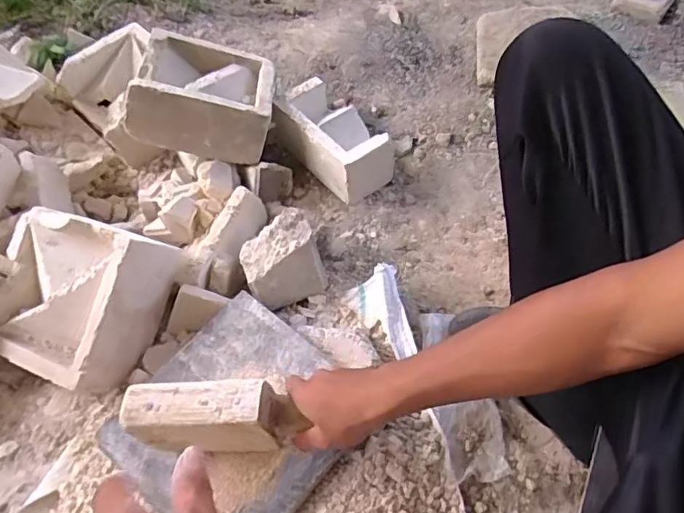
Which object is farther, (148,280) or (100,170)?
(100,170)

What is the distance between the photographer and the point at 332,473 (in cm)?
64.9

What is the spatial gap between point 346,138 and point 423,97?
0.23 meters

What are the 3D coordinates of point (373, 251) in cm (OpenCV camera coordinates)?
(5.3, -0.8, 86.8)

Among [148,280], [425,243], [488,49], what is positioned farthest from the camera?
[488,49]

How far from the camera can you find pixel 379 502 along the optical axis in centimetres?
62.9

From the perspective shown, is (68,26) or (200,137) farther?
(68,26)

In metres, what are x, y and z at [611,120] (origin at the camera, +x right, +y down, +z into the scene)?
(0.225, -0.113, 0.433)

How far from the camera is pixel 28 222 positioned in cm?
80.7

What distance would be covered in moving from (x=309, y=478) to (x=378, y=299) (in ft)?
0.85

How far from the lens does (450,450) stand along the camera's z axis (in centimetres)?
67.5

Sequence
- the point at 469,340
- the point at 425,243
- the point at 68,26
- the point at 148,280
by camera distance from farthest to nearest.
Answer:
the point at 68,26, the point at 425,243, the point at 148,280, the point at 469,340

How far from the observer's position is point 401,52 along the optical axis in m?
1.13

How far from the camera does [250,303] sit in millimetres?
763

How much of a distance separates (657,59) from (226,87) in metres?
0.80

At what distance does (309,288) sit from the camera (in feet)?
2.65

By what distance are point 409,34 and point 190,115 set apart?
54.8cm

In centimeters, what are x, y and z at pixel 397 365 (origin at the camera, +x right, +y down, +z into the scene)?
(5.4, 10.1, 51.5)

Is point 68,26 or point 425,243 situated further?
point 68,26

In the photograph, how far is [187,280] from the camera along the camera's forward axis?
2.607 ft

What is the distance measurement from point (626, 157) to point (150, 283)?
0.60 meters

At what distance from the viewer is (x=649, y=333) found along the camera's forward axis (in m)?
0.35

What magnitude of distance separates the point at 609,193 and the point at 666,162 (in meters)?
0.06
